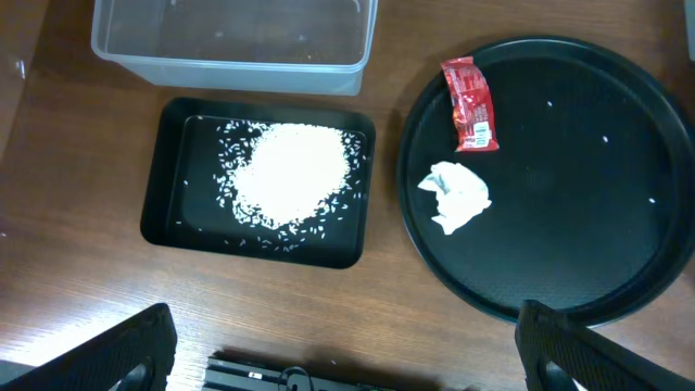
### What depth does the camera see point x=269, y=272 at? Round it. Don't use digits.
seventeen inches

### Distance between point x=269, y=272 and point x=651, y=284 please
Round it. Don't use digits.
eighteen inches

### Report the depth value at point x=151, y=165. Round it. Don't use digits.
seventeen inches

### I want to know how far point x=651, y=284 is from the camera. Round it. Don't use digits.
sixteen inches

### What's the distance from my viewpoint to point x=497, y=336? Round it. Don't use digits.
sixteen inches

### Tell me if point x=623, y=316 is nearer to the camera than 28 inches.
yes

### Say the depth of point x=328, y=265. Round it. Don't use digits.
seventeen inches

